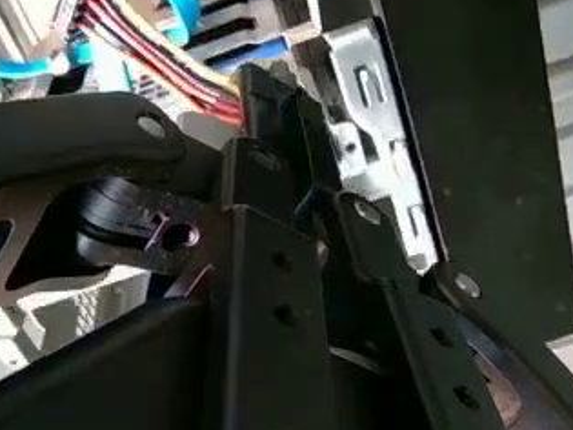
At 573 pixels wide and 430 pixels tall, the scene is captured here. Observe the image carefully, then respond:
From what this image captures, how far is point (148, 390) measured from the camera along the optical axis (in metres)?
0.074

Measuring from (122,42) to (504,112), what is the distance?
0.096m

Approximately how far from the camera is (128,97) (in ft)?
0.381

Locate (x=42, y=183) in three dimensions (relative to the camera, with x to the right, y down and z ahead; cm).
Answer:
(-3.2, -0.4, 9.3)

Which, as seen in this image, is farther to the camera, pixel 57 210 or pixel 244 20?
pixel 244 20

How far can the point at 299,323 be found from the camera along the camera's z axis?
0.285 ft

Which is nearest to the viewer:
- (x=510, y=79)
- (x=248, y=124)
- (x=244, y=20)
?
(x=248, y=124)

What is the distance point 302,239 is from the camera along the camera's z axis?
0.337 feet

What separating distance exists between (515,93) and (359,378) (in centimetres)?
11.2

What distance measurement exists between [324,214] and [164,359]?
0.060 meters

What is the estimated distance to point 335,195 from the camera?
0.136 meters

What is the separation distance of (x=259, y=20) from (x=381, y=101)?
8.5 centimetres

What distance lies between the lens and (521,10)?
0.170m

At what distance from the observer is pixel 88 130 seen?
103 mm

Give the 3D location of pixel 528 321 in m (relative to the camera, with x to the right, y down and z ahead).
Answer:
(0.073, 0.032, 0.227)

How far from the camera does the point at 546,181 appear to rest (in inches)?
7.82

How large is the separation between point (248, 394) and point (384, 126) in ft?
0.414

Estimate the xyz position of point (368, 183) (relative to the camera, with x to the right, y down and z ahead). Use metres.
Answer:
(0.024, -0.010, 0.215)

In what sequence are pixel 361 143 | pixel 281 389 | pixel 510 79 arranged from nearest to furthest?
pixel 281 389, pixel 510 79, pixel 361 143

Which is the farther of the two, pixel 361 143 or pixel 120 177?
pixel 361 143

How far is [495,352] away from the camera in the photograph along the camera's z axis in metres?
0.119

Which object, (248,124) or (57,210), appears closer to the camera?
(57,210)
